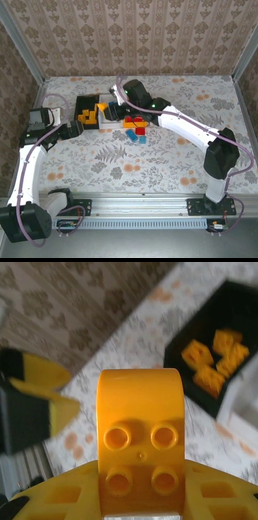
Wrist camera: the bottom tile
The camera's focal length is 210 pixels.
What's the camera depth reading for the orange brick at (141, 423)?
77mm

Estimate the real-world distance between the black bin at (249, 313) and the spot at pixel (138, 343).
229mm

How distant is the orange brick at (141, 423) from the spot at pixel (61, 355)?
554mm

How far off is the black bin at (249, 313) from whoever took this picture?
324mm

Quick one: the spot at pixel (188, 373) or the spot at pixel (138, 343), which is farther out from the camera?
the spot at pixel (138, 343)

